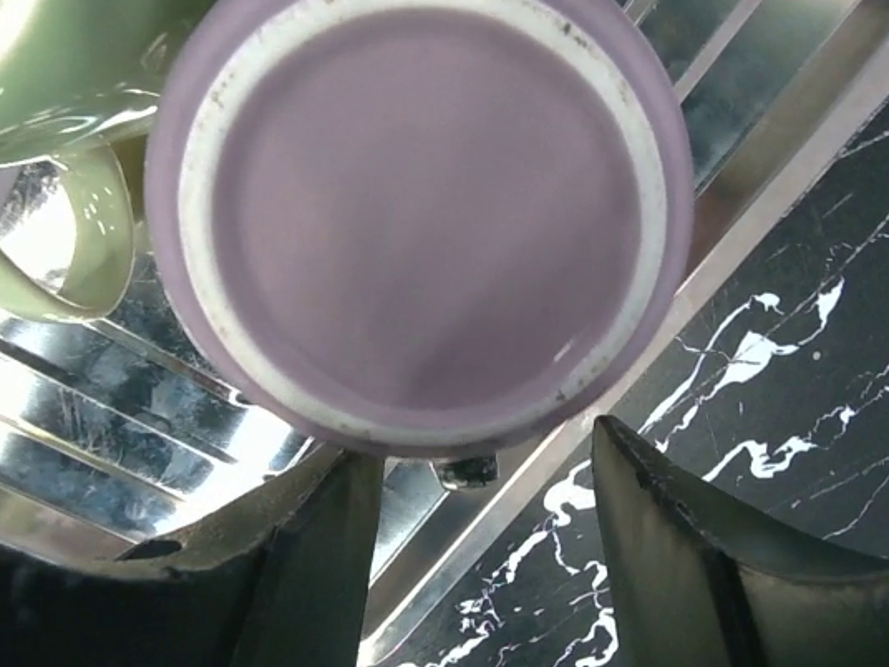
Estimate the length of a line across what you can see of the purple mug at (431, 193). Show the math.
Physical size ≈ 7.8 cm
Edge pixels: (163, 93), (678, 285)
Size in pixels = √((678 - 163)² + (285 - 93)²) = 550 px
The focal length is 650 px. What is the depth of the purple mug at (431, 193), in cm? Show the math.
Depth = focal length · physical size / size in pixels = 650 · 7.8 / 550 = 9.2 cm
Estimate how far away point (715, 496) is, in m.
0.10
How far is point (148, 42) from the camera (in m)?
0.10
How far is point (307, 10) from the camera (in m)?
0.08
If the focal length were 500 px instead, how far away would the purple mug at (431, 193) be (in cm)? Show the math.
Depth = focal length · physical size / size in pixels = 500 · 7.8 / 550 = 7.1 cm
